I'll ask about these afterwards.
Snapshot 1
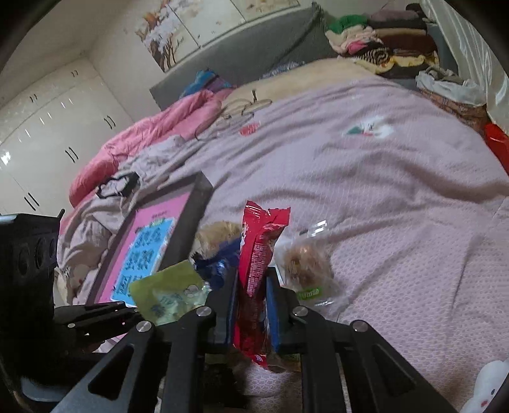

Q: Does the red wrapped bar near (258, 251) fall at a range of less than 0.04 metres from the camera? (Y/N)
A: N
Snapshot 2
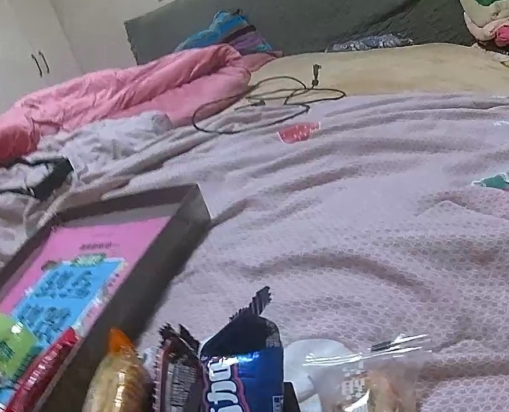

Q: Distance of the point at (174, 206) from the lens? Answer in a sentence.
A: In this image, the depth of the point at (174, 206) is roughly 0.343 metres.
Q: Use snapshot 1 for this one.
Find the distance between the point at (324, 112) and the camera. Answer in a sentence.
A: The estimated depth of the point at (324, 112) from the camera is 0.357 metres.
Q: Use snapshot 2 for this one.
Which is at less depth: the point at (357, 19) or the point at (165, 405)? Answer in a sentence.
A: Between the point at (165, 405) and the point at (357, 19), the nearer to the camera turns out to be the point at (165, 405).
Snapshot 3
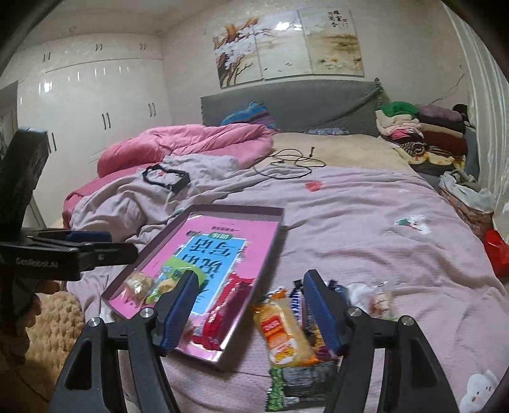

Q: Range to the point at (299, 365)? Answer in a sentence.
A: The range from the camera to the point at (299, 365) is 0.144 metres.
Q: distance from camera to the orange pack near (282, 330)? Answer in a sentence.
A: The distance from the camera to the orange pack near (282, 330) comes out to 0.177 metres.
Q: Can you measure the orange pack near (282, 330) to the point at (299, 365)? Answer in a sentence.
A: The 3D distance between the orange pack near (282, 330) and the point at (299, 365) comes to 0.043 metres.
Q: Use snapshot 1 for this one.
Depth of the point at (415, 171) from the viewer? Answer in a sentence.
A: In camera coordinates, the point at (415, 171) has a depth of 0.150 metres.
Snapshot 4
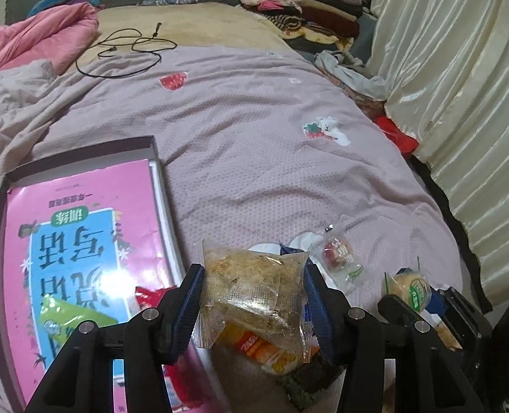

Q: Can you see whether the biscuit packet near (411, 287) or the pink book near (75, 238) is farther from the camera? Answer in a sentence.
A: Comparing how far the biscuit packet near (411, 287) and the pink book near (75, 238) are from the camera, the farther is the pink book.
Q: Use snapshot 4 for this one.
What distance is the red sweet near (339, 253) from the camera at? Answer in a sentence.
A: The red sweet near (339, 253) lies at roughly 0.221 metres from the camera.
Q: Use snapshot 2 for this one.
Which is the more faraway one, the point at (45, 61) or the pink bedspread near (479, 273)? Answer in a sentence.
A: Of the point at (45, 61) and the pink bedspread near (479, 273), the one with the larger depth is the point at (45, 61).
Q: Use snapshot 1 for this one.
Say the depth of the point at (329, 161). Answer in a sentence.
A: The point at (329, 161) lies at roughly 0.216 metres from the camera.
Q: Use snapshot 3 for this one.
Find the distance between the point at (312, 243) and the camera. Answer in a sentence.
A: The point at (312, 243) has a depth from the camera of 0.320 metres.
